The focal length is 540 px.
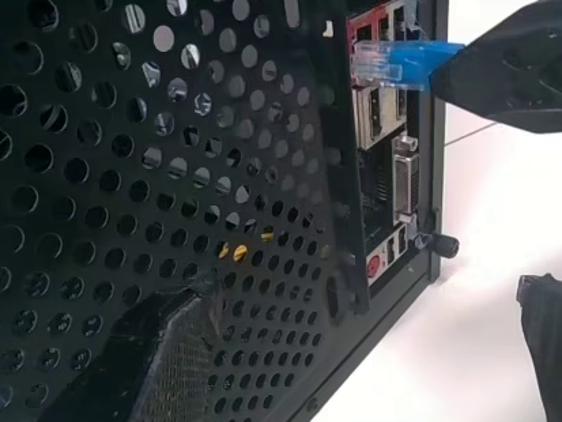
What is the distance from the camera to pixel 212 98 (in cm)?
12.3

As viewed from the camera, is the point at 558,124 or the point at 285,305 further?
the point at 285,305

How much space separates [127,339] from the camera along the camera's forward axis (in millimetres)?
81

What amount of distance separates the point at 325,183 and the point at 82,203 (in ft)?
0.258

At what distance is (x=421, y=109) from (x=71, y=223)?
139 millimetres

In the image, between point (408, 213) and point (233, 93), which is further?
point (408, 213)

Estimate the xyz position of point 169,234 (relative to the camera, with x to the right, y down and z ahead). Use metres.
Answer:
(-0.025, 0.006, 0.124)

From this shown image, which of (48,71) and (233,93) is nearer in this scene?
(48,71)

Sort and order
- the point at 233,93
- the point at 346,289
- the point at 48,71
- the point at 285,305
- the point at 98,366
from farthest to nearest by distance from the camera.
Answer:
1. the point at 346,289
2. the point at 285,305
3. the point at 233,93
4. the point at 48,71
5. the point at 98,366

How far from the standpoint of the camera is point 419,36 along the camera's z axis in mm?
183

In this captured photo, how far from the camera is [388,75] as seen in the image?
14.9 centimetres

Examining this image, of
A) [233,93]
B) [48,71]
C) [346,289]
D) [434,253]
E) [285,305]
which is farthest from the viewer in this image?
[434,253]

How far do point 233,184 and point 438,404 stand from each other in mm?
124

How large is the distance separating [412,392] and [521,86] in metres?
0.135

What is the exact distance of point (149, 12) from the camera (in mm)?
106

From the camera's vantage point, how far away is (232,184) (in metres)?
0.135

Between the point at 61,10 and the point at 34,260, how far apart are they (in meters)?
0.044

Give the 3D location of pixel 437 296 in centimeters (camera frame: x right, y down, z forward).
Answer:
(7.4, 4.0, 24.6)

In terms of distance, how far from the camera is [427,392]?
0.662 feet

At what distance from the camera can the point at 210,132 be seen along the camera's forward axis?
125 millimetres

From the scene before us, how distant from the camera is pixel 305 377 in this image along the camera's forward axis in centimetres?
18.8

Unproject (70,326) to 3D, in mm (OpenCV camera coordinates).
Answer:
(-42, 23, 110)

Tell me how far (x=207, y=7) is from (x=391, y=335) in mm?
164
